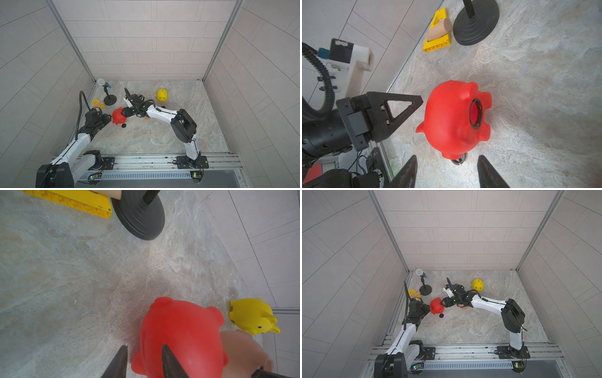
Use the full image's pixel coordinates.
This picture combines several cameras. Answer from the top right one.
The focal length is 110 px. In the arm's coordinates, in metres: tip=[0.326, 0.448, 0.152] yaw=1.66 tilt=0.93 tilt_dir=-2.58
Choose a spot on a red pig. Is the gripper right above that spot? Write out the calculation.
Red pig: pixel (453, 118)
Going straight down, the gripper lands at: (483, 148)
Gap right in the picture ≈ -0.009 m
Gap up in the picture ≈ 0.039 m
Picture right, in the arm's axes = (cos(yaw), sin(yaw)) = (cos(1.66), sin(1.66)) = (-0.089, 0.996)
Picture up, in the arm's axes = (-sin(yaw), cos(yaw)) = (-0.996, -0.089)
Move = gap right × picture right + gap up × picture up = -0.009 × (-0.089, 0.996) + 0.039 × (-0.996, -0.089) = (-0.038, -0.012) m
Goal = tip + move = (0.326, 0.448) + (-0.038, -0.012) = (0.288, 0.436) m
Length of the move = √((-0.038)² + (-0.012)²) = 0.040 m
Lined up (within 0.02 m)? 0.040 ≥ 0.02, so no
